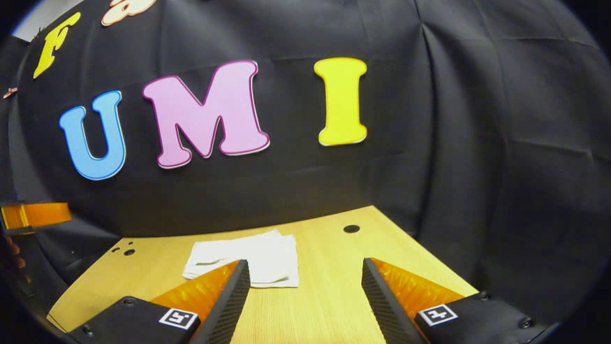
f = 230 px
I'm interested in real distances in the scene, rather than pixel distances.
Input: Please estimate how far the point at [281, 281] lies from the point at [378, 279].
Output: 45.0cm
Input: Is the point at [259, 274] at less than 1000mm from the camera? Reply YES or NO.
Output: YES
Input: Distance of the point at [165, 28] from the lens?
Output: 46.9cm
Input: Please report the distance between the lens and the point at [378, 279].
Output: 11.2cm
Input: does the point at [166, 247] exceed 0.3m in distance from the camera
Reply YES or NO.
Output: YES
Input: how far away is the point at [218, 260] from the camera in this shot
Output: 56.0cm
